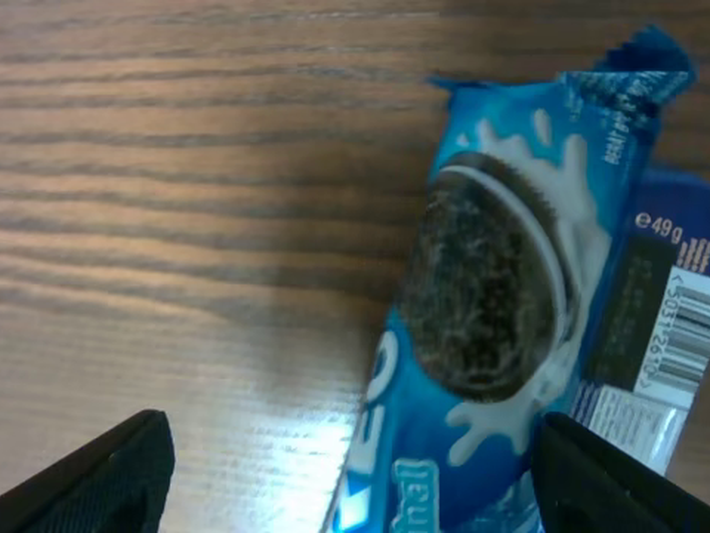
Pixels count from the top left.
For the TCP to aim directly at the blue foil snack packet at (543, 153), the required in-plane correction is 1.5 inches right and 2.0 inches up.
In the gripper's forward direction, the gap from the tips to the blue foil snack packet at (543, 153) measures 0.8 inches.
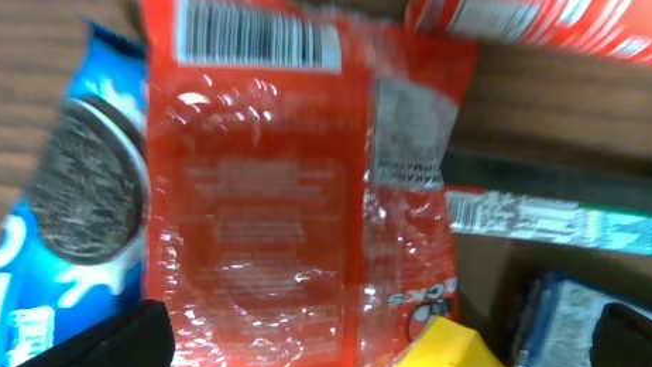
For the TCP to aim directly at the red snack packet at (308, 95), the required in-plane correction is 0.7 inches left and 1.3 inches up.
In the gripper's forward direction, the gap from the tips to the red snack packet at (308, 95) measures 2.0 inches.
